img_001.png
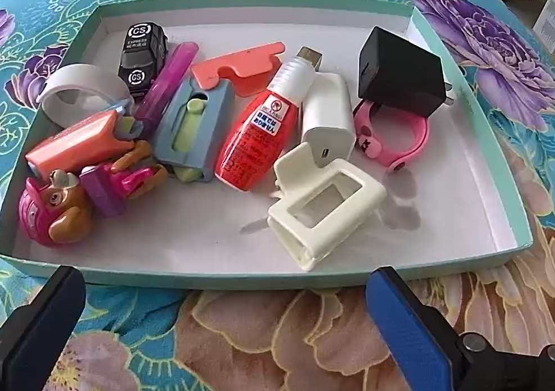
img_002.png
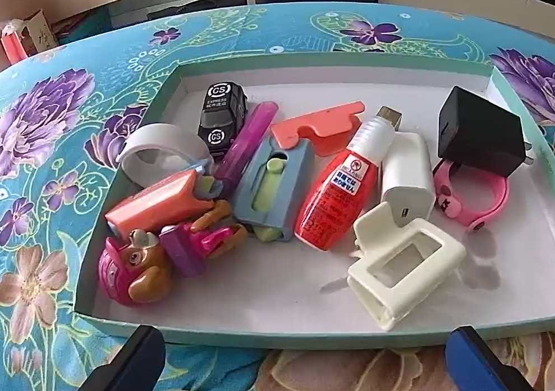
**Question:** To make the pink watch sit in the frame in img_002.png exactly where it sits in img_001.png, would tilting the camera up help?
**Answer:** no

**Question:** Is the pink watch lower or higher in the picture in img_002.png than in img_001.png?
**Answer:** lower

